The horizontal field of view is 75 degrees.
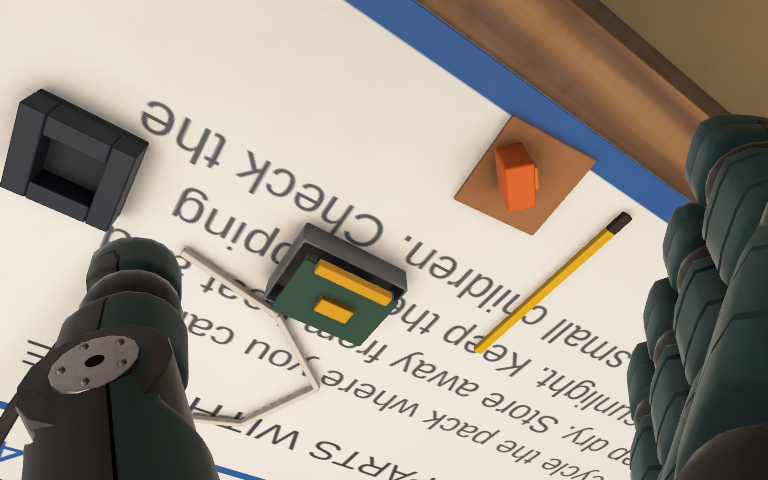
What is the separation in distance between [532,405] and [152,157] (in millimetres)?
554

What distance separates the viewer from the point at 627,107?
432 mm

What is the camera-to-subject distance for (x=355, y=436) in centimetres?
70.7

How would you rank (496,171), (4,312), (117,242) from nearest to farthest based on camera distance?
(117,242) → (496,171) → (4,312)

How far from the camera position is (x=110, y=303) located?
13.3cm

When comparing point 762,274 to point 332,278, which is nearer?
point 762,274

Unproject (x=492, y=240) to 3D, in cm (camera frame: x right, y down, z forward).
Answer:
(11.1, 0.1, 50.6)

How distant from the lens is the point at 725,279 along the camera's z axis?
0.105 metres

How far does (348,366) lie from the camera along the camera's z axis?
0.618 metres

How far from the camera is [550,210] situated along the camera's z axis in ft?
1.575

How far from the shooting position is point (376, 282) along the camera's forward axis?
53.3 centimetres

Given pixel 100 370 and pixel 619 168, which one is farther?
pixel 619 168

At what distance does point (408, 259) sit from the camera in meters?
0.519

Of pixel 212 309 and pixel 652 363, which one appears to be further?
pixel 212 309

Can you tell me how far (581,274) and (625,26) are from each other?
88.6cm

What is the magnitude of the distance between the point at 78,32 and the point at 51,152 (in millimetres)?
111

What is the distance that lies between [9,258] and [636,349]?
0.578m

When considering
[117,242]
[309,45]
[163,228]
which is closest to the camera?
[117,242]

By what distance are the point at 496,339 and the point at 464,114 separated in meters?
0.280

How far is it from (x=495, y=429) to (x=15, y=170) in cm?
63.7

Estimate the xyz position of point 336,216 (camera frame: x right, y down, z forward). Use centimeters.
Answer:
(-4.6, -2.3, 48.6)

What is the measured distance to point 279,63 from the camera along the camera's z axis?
0.398 metres

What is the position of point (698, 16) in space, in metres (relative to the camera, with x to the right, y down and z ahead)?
(0.720, -0.512, 1.136)
